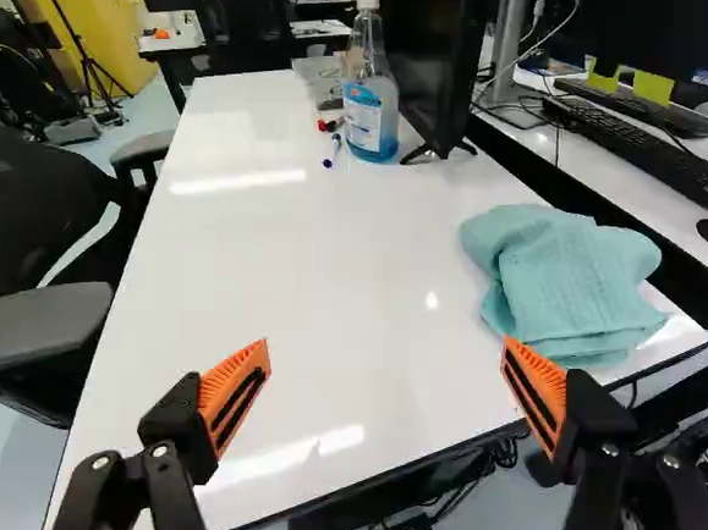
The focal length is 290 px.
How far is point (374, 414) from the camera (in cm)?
24.2
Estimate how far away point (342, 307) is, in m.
0.32
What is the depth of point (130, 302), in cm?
32.4
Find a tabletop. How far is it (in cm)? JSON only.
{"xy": [308, 254], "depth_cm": 37.5}
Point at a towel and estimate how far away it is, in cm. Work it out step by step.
Location: (571, 277)
Endpoints: (485, 292), (648, 277)
Size in pixels = sqrt((648 - 485)^2 + (292 - 277)^2) = 164 px
True size: about 16.5 cm
Distance from the camera = focal length * true size / size in pixels = 290 * 16.5 / 164 = 29.2 cm
